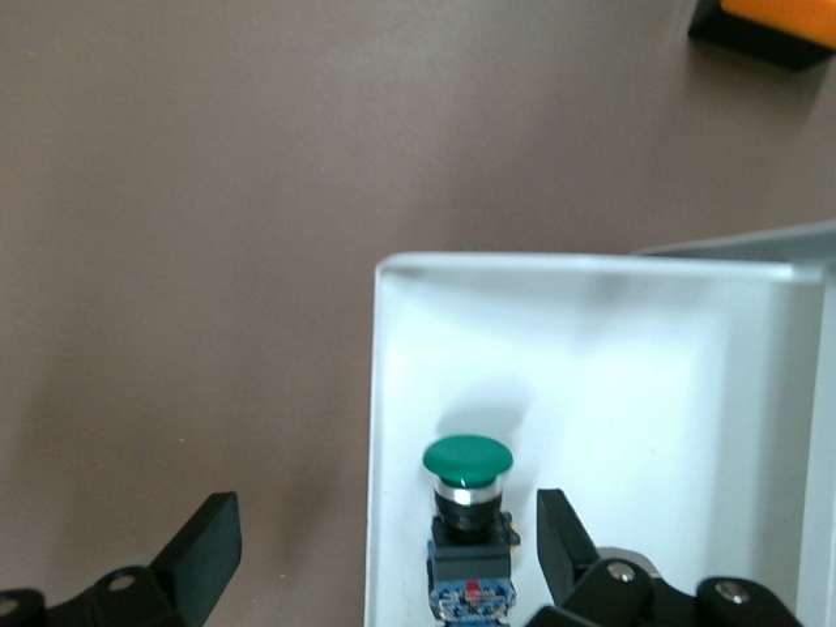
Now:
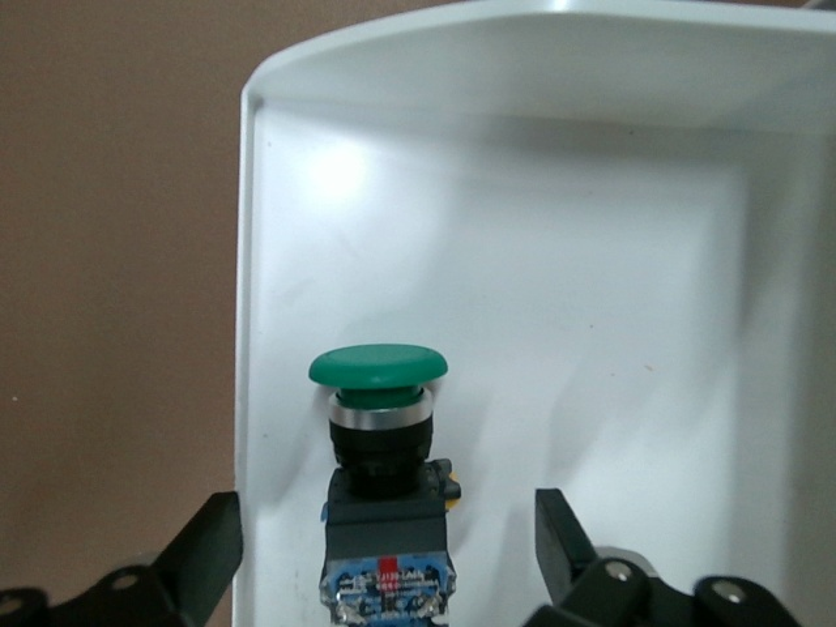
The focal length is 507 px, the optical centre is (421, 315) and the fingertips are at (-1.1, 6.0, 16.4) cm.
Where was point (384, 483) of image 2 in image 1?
[470, 533]
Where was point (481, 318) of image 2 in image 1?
[534, 414]
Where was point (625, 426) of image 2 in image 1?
[633, 489]
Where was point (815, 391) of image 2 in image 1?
[778, 468]
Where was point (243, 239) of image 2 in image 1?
[375, 366]
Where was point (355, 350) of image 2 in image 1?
[452, 446]
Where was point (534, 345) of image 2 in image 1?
[571, 433]
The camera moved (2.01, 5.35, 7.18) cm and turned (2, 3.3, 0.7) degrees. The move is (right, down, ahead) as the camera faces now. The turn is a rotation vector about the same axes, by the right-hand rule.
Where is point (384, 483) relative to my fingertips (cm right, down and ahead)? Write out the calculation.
Match in image 1: (470, 533)
Lens distortion: small
Corrected for the turn = (470, 533) rotated by (-2, -3.3, -0.7) degrees = (444, 553)
Shift in y = 553 - 483 = 70 px
Pixels from centre = 553 - 315 = 238 px
Depth = (focal length * move down - pixels from centre * move ahead) / shift = (507 * 5.35 - 238 * 7.18) / 70 = (2712.45 - 1708.84) / 70 = 1003.61 / 70 = 14.3 cm
Right of the camera = (x - centre x) * depth / focal length = (384 - 421) * 14.3 / 507 = -1.0 cm
Down from the camera = (y - centre y) * depth / focal length = (483 - 315) * 14.3 / 507 = 4.7 cm
Offset = (right, down, depth) - fingertips = (-1.0, 4.7, 14.3) - (-1.1, 6.0, 16.4) = (0.1, -1.3, -2.1) cm
Would the fingertips close on that exact spot? maybe
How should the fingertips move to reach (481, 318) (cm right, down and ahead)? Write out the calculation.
Match in image 1: (534, 414)
Lens distortion: small
Corrected for the turn = (534, 414) rotated by (-2, -3.3, -0.7) degrees = (506, 430)
Shift in y = 430 - 318 = 112 px
Pixels from centre = 430 - 315 = 115 px
Depth = (focal length * move down - pixels from centre * move ahead) / shift = (507 * 5.35 - 115 * 7.18) / 112 = (2712.45 - 825.7) / 112 = 1886.75 / 112 = 16.8 cm
Right of the camera = (x - centre x) * depth / focal length = (481 - 421) * 16.8 / 507 = 2.0 cm
Down from the camera = (y - centre y) * depth / focal length = (318 - 315) * 16.8 / 507 = 0.1 cm
Offset = (right, down, depth) - fingertips = (2.0, 0.1, 16.8) - (-1.1, 6.0, 16.4) = (3.1, -5.9, 0.4) cm
Would the fingertips close on that exact spot? no
